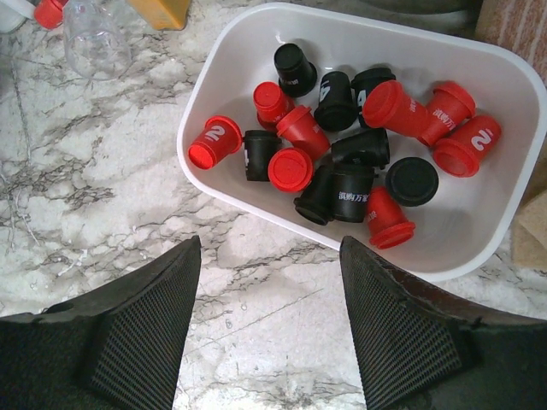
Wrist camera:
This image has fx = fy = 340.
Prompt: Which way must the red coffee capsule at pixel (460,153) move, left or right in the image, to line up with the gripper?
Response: Left

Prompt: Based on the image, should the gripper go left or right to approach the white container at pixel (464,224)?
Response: Right

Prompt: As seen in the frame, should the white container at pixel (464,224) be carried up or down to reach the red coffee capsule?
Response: Up

